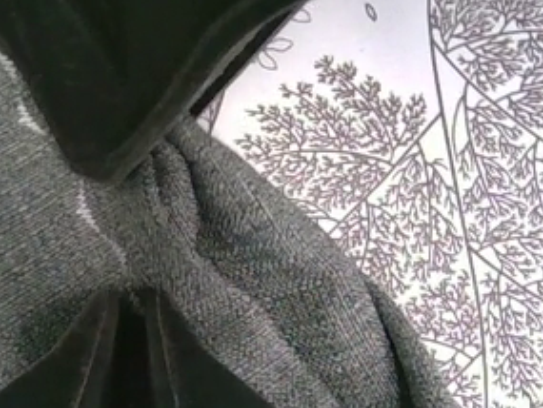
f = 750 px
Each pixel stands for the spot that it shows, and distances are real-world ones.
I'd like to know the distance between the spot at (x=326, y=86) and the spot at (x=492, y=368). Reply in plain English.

70 millimeters

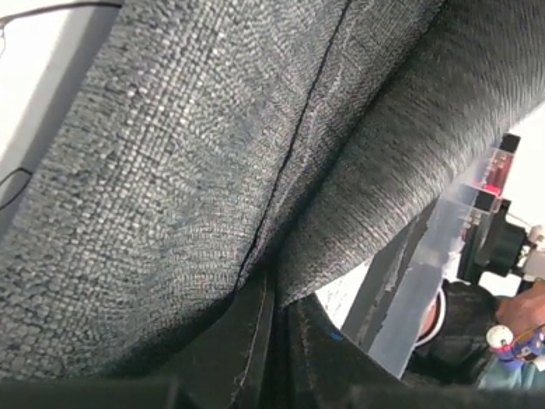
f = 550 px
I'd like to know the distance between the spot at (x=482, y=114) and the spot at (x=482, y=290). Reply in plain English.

965 millimeters

